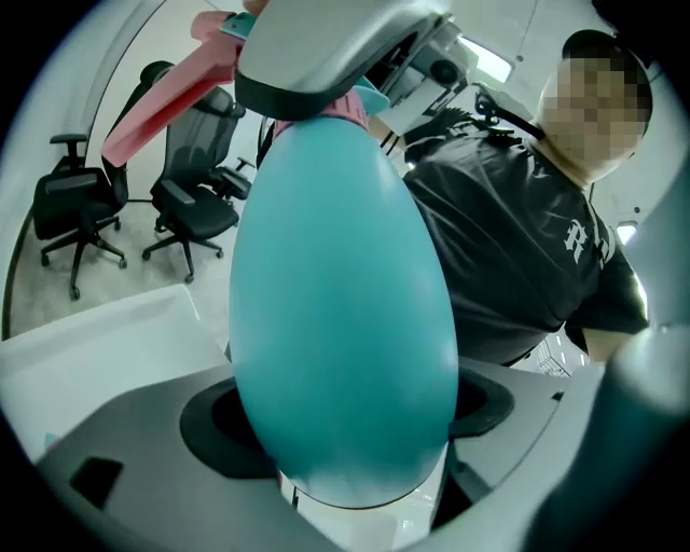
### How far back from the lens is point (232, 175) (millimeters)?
1055

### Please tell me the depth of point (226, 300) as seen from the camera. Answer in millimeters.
1140

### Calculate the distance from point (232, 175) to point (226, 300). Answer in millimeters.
1044

